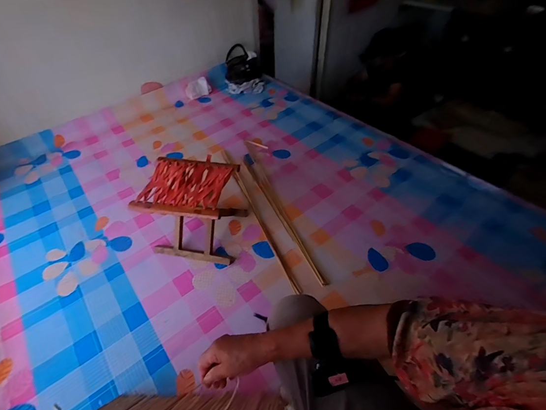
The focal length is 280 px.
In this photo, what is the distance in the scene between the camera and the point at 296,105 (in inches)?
61.11

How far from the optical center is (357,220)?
1.043 m

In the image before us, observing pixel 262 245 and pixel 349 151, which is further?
pixel 349 151

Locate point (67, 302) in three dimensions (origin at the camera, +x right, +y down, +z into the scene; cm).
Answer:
(-66.3, 31.5, 85.8)

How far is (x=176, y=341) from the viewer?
78.3 centimetres

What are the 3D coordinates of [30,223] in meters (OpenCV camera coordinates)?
(-0.981, 0.073, 1.076)

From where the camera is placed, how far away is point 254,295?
87.5 centimetres

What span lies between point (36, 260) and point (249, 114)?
1.150 metres

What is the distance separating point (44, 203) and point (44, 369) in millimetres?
714

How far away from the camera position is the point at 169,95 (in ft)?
5.310

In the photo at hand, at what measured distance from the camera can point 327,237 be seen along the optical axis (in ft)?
3.273

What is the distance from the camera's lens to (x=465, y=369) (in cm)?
24.5

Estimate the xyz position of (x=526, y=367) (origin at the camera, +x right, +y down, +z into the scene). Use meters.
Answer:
(0.175, 0.113, 0.200)

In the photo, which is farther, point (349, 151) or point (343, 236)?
point (349, 151)

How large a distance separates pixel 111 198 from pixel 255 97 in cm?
94.7

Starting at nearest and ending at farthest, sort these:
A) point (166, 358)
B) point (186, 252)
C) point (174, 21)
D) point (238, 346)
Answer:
1. point (238, 346)
2. point (166, 358)
3. point (186, 252)
4. point (174, 21)

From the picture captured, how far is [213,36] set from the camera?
5.177ft

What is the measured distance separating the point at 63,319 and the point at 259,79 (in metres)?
1.510

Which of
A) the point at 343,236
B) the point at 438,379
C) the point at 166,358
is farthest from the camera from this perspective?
the point at 343,236

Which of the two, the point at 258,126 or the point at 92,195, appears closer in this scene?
the point at 92,195

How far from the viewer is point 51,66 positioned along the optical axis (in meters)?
1.323

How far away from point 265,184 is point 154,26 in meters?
1.048

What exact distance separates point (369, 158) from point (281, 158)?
1.231 feet
